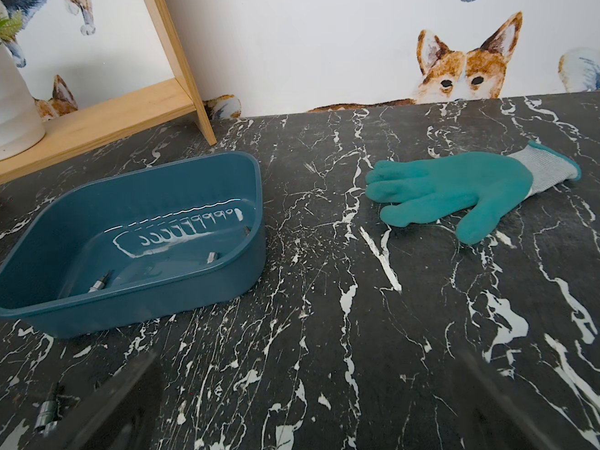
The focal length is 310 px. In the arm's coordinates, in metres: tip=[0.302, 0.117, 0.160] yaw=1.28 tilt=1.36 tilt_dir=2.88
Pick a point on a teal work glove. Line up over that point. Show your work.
Teal work glove: at (452, 189)
Where the gripper would land: below the picture
Error right in the picture ≈ 0.136 m
Error up in the picture ≈ 0.219 m
Picture right, in the arm's axes = (cos(yaw), sin(yaw)) = (cos(1.28), sin(1.28)) = (0.287, 0.958)
Picture up, in the arm's axes = (-sin(yaw), cos(yaw)) = (-0.958, 0.287)
Move = error right * picture right + error up * picture up = 0.136 * (0.287, 0.958) + 0.219 * (-0.958, 0.287) = (-0.171, 0.193) m
Target = tip + move = (0.302, 0.117) + (-0.171, 0.193) = (0.131, 0.310) m
Length of the move = sqrt((-0.171)^2 + 0.193^2) = 0.258 m
Lined up before the move (within 0.02 m)? 0.258 >= 0.02, so no
